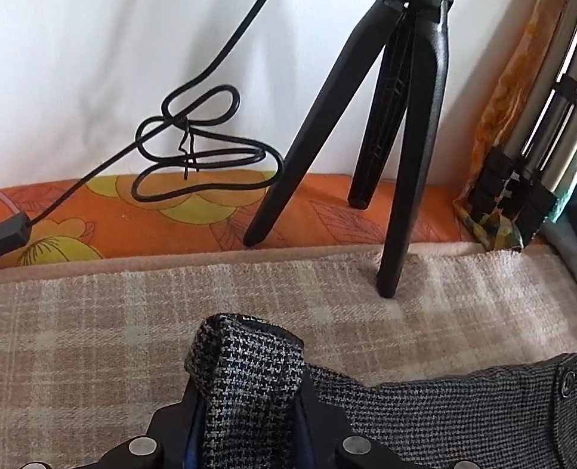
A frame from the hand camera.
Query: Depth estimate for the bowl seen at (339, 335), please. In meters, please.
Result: not in the image
